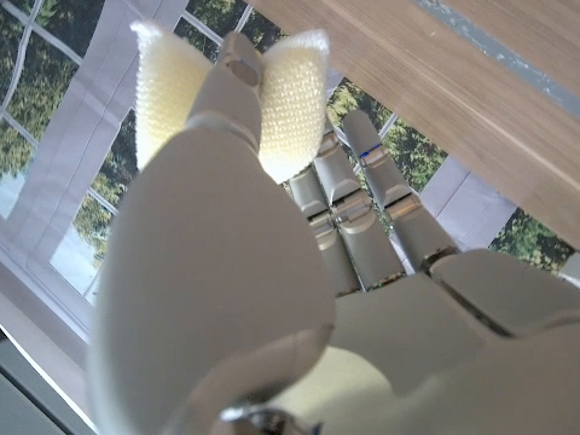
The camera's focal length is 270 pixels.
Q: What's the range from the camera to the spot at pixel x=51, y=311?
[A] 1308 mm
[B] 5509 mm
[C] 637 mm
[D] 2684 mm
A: [C] 637 mm
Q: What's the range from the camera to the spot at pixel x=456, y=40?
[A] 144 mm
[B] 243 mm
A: [B] 243 mm
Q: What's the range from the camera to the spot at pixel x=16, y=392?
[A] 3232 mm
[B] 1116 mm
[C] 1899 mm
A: [B] 1116 mm
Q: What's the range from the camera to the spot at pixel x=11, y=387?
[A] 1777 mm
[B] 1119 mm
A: [B] 1119 mm
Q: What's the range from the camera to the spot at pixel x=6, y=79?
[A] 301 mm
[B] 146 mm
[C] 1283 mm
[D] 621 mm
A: [D] 621 mm
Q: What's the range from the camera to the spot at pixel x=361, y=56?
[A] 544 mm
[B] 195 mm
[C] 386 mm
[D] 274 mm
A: [C] 386 mm
